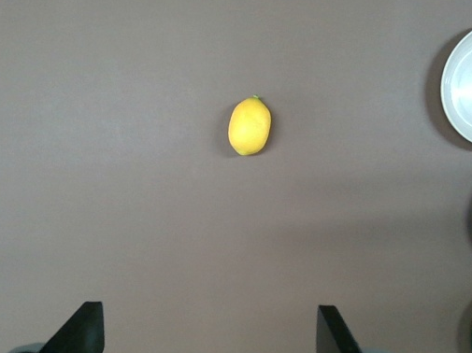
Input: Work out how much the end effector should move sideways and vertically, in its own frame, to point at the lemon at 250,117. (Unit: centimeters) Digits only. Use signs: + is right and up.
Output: [3.4, 13.0]
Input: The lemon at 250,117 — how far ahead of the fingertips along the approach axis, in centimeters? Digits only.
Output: 37.0
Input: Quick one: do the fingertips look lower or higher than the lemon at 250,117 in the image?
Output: lower
